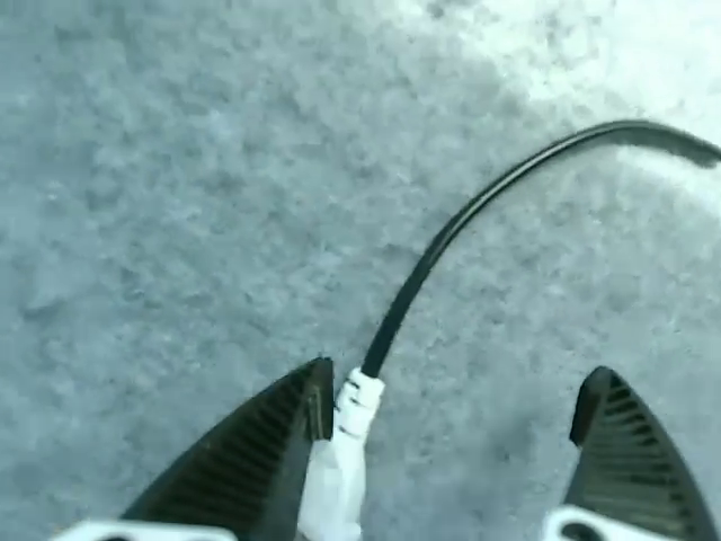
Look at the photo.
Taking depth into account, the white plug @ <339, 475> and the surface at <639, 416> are 0.065 m apart.
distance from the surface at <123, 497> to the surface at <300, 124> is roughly 0.102 m
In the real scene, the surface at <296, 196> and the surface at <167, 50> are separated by 0.041 m, point to point.
